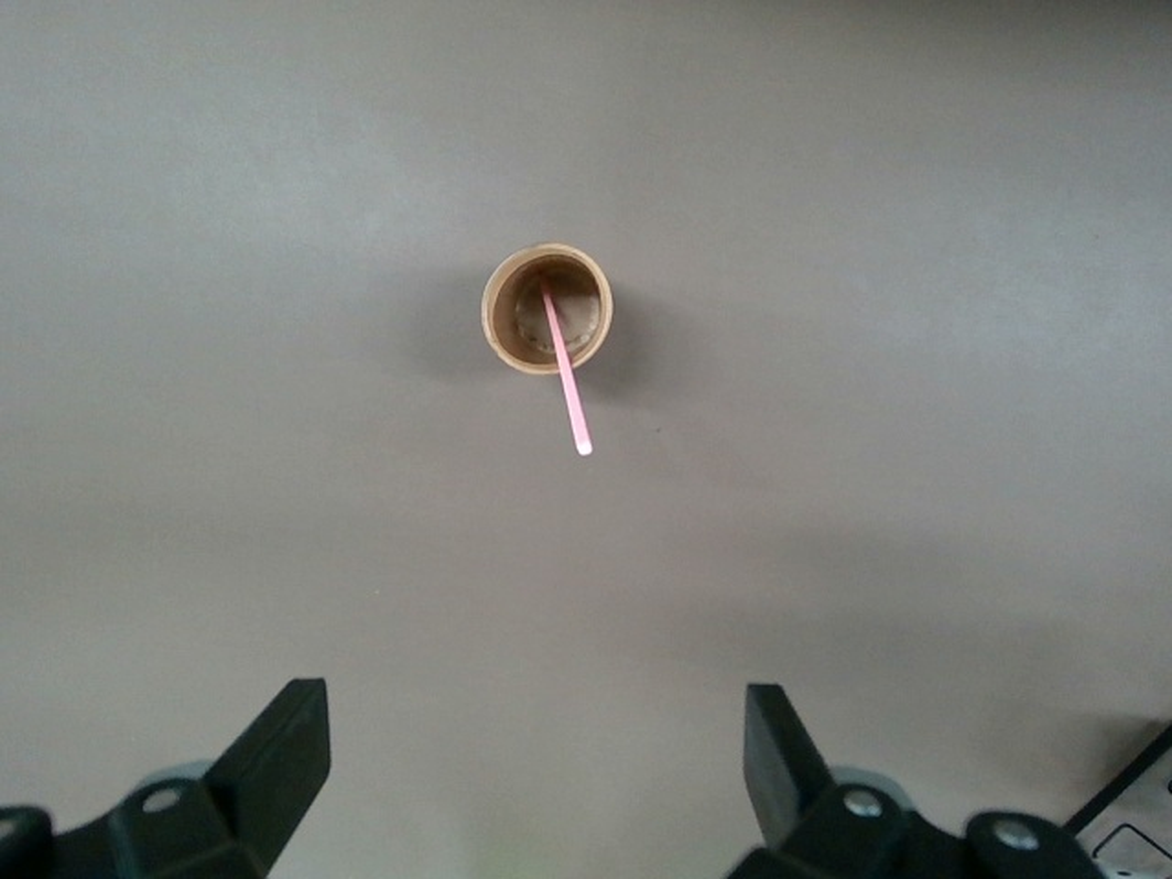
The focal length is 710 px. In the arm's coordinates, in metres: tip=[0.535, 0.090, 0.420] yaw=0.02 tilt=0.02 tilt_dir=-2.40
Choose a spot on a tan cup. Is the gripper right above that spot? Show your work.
Tan cup: pixel (502, 303)
Going straight down, the gripper lands at: (582, 446)
Offset right in the image ≈ -0.051 m
Offset up in the image ≈ 0.112 m
Image right, in the arm's axes = (cos(yaw), sin(yaw)) = (cos(0.02), sin(0.02)) = (1.000, 0.020)
Image up, in the arm's axes = (-sin(yaw), cos(yaw)) = (-0.020, 1.000)
Move = offset right × image right + offset up × image up = -0.051 × (1.000, 0.020) + 0.112 × (-0.020, 1.000) = (-0.053, 0.111) m
New position = tip + move = (0.535, 0.090) + (-0.053, 0.111) = (0.482, 0.201) m
Length of the move = √((-0.053)² + 0.111²) = 0.123 m
Lined up (within 0.02 m)? 0.123 ≥ 0.02, so no
